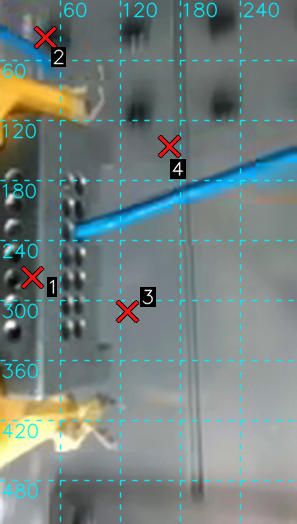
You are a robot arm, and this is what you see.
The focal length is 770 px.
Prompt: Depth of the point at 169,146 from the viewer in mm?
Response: 292

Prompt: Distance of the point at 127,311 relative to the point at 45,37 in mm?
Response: 114

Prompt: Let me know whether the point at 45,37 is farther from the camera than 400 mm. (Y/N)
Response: N

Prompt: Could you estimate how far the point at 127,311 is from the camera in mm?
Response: 287

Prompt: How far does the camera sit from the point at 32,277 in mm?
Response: 116

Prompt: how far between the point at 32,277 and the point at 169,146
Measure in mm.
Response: 184

